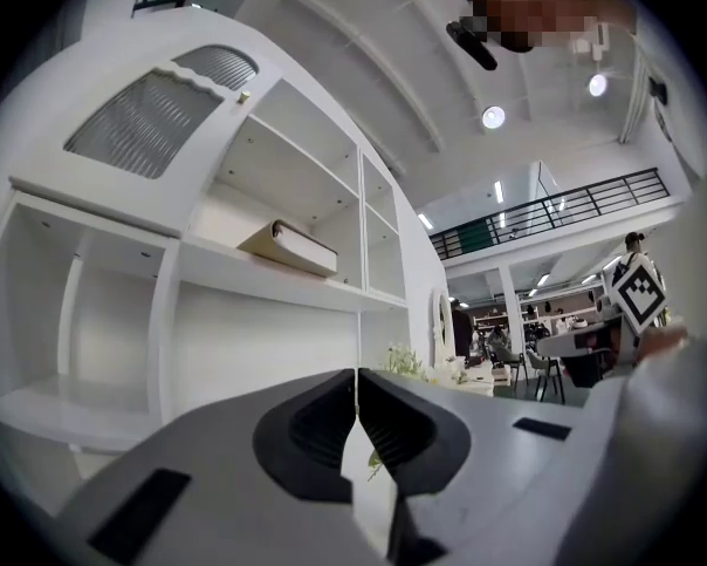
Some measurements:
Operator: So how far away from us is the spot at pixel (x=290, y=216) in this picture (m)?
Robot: The camera is 0.609 metres from the spot at pixel (x=290, y=216).
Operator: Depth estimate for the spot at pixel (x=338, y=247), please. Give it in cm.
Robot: About 55.7 centimetres.
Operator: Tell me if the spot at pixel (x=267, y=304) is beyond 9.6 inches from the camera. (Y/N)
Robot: Y
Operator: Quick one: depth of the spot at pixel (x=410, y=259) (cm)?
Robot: The camera is 142.4 centimetres from the spot at pixel (x=410, y=259).
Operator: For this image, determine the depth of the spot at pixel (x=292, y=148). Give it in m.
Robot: Roughly 0.360 metres.
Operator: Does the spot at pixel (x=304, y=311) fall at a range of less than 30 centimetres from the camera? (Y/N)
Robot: N
